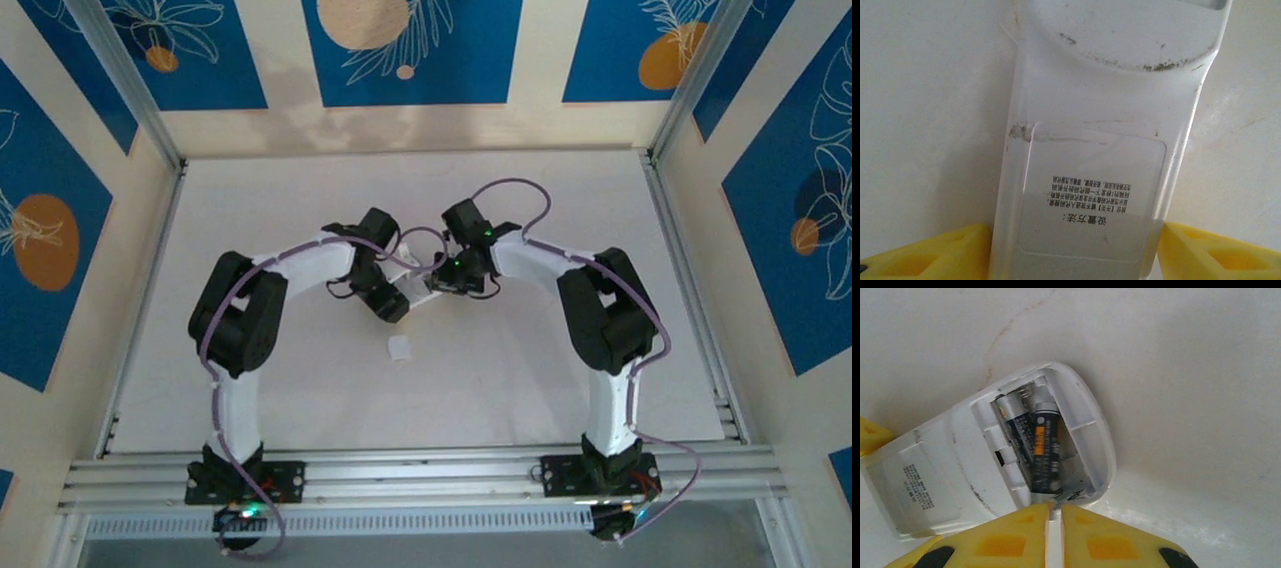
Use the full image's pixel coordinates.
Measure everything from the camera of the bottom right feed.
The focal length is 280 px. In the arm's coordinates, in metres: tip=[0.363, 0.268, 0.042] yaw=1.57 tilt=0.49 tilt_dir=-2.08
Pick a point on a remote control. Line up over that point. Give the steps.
Remote control: at (931, 467)
Going straight down, the gripper lands at: (1074, 493)
Gap right in the picture ≈ -0.068 m
Gap up in the picture ≈ 0.001 m
Picture right, in the arm's axes = (cos(yaw), sin(yaw)) = (cos(1.57), sin(1.57)) = (0.001, 1.000)
Picture up, in the arm's axes = (-sin(yaw), cos(yaw)) = (-1.000, 0.001)
Move = gap right × picture right + gap up × picture up = -0.068 × (0.001, 1.000) + 0.001 × (-1.000, 0.001) = (-0.001, -0.068) m
Goal = tip + move = (0.363, 0.268) + (-0.001, -0.068) = (0.362, 0.200) m
Length of the move = √((-0.001)² + (-0.068)²) = 0.068 m
Already lined up (within 0.02 m)? 0.068 ≥ 0.02, so no
